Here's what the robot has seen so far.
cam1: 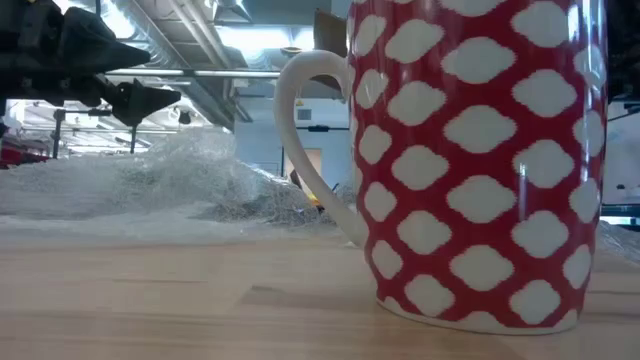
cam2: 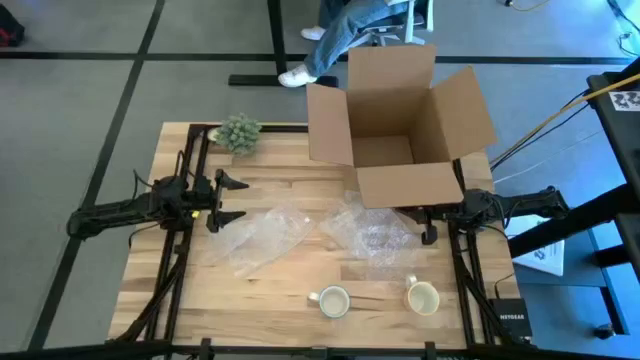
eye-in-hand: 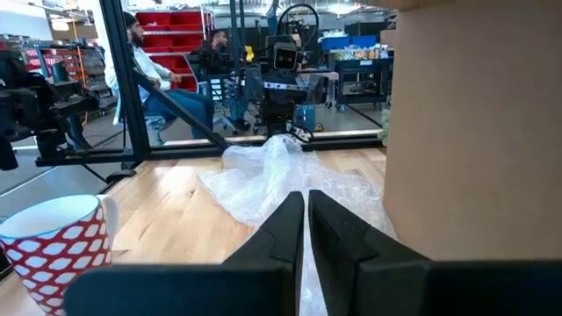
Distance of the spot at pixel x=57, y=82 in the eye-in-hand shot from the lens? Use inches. Approximately 29.9 inches.
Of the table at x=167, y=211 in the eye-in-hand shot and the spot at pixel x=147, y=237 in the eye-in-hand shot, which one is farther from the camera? It's the table at x=167, y=211 in the eye-in-hand shot.
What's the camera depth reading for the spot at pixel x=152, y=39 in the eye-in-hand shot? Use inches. 151.1 inches from the camera.
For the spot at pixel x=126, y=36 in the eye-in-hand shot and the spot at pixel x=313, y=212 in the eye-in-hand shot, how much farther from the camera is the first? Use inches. Around 22.6 inches deeper.
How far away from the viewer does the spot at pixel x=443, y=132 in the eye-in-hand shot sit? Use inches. Depth: 6.5 inches.
